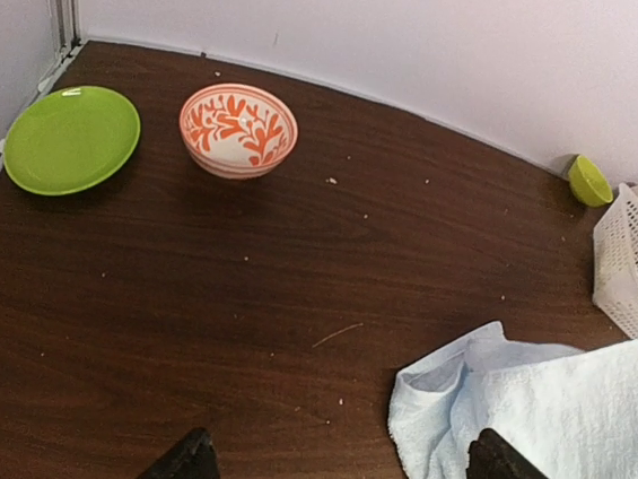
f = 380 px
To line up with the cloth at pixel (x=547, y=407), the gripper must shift right.
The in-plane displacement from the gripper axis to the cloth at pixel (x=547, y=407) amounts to 17 cm to the right and 13 cm down.
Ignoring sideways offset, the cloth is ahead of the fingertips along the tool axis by 13 cm.
